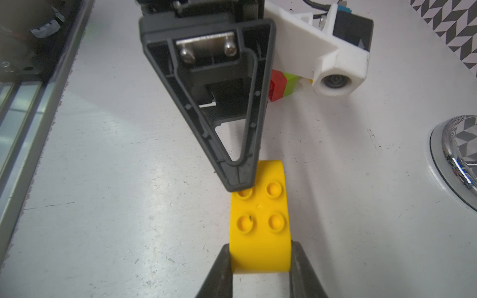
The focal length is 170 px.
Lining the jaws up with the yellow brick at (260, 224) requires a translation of 0.1 in right and 0.7 in up.
